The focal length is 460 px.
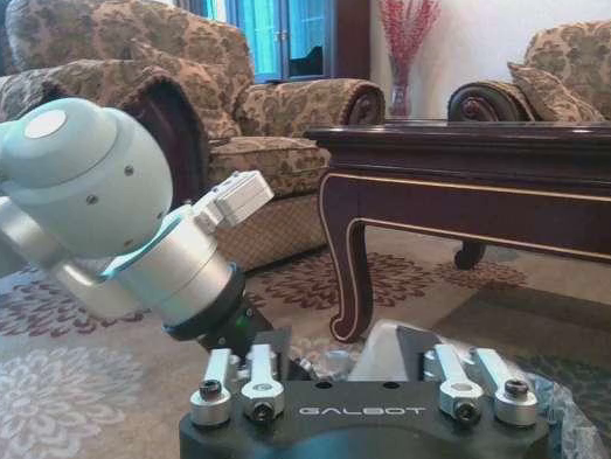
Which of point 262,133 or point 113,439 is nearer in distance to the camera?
point 113,439

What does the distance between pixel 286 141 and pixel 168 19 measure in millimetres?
812

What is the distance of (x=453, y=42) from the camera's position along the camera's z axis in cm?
286.0

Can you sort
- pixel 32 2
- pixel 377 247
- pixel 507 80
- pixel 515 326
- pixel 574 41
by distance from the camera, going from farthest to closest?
pixel 507 80, pixel 574 41, pixel 377 247, pixel 32 2, pixel 515 326

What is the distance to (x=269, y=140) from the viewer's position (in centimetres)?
151.6

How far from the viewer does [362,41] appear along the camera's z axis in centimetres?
318.7

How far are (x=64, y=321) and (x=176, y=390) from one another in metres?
0.53

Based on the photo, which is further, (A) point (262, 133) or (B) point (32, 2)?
(A) point (262, 133)

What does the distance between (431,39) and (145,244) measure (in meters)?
3.07

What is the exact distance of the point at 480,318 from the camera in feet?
4.01

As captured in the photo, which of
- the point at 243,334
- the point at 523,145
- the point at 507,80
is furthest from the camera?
the point at 507,80

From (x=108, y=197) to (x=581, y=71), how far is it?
98.23 inches

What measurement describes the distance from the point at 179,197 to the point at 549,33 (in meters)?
2.09

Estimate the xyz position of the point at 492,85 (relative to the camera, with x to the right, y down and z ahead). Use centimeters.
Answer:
(79.6, -61.3, 192.3)

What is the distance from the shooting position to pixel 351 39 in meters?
3.11

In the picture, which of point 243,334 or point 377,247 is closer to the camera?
point 243,334

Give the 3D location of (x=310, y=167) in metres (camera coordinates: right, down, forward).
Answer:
(0.016, -0.210, 1.561)

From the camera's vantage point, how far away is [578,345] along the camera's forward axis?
105.9 centimetres

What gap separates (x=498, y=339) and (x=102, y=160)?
3.504 feet

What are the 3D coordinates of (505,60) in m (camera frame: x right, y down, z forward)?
(1.187, -1.008, 2.677)

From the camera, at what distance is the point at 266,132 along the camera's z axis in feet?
6.43

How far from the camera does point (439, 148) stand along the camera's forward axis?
0.84 metres

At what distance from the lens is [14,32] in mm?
1498
